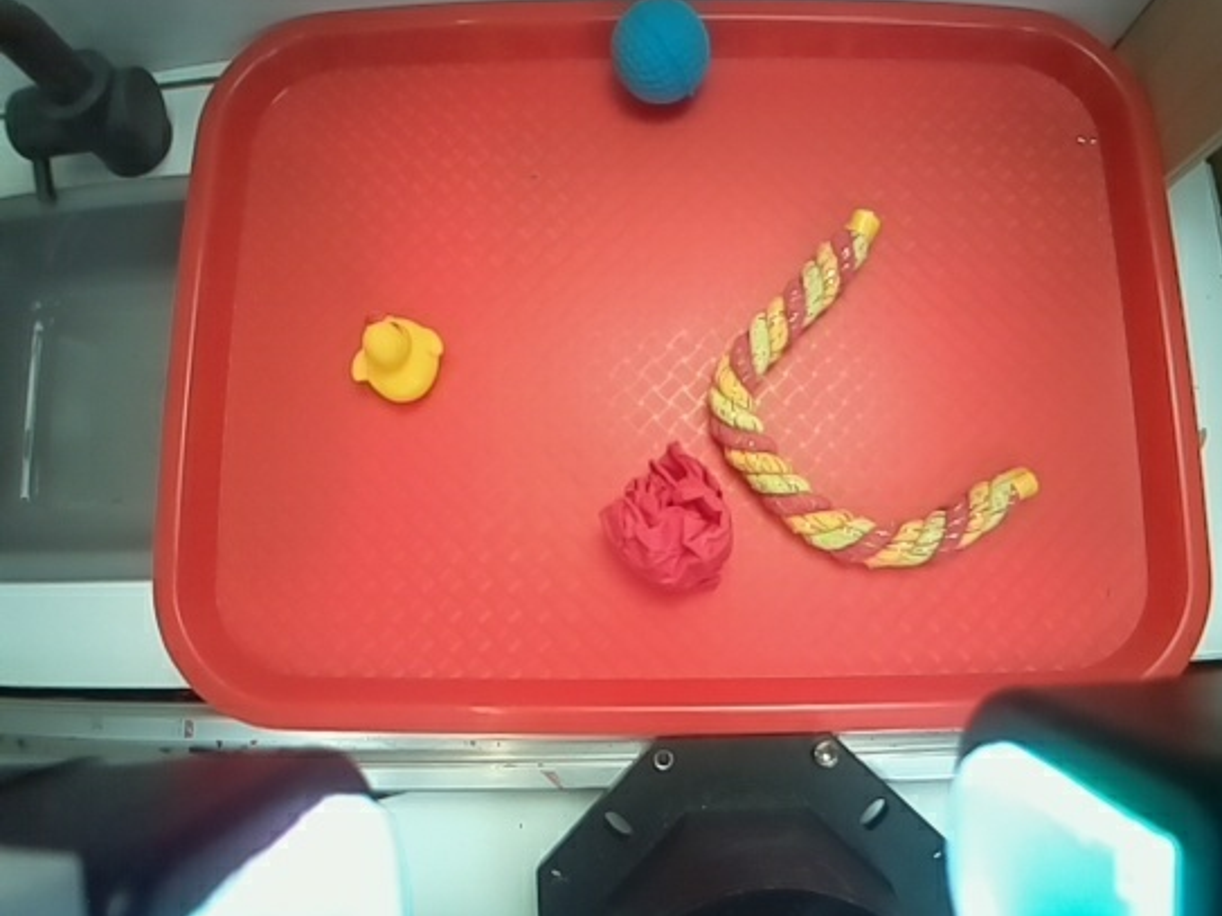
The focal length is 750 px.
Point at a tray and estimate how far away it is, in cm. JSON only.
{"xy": [451, 622], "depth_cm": 29.7}
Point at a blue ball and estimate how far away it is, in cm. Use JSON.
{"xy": [660, 46], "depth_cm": 30.2}
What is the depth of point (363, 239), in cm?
31.5
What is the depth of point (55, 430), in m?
0.321
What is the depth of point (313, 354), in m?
0.309
